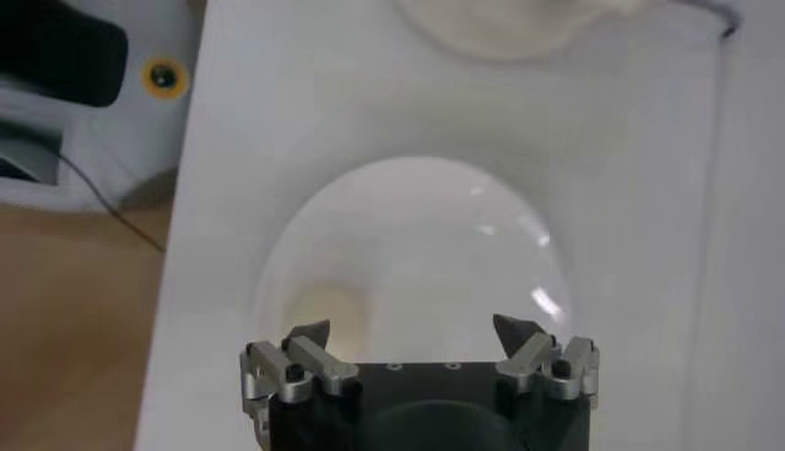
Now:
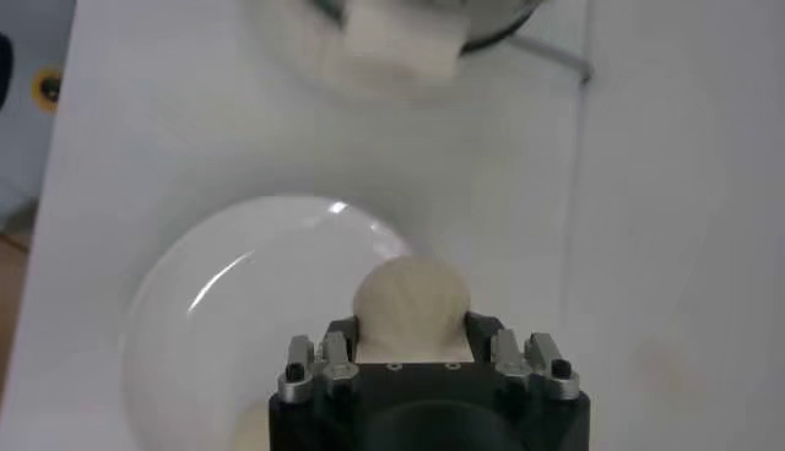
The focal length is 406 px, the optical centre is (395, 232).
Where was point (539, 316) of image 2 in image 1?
[670, 296]
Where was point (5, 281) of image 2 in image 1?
[117, 258]
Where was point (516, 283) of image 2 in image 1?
[646, 259]
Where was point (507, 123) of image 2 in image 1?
[637, 81]
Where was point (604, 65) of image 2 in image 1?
[753, 11]
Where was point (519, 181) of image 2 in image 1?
[650, 146]
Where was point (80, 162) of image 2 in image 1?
[214, 125]
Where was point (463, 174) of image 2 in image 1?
[589, 138]
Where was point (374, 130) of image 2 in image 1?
[496, 91]
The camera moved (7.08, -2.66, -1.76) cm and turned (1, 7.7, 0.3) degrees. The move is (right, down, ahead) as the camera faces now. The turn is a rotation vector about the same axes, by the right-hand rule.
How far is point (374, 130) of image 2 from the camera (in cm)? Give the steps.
Match in image 1: (496, 91)
Lens distortion: small
Without the rotation = (496, 91) rotated by (-1, -7.7, -0.3) degrees = (439, 102)
Parallax in x = 439 - 374 = 65 px
Pixels from centre = 439 - 395 = 44 px
Depth = (focal length × move right - pixels from centre × move ahead) / parallax = (406 × 7.08 - 44 × (-1.76)) / 65 = (2874.48 - (-77.44)) / 65 = 2951.92 / 65 = 45.4 cm
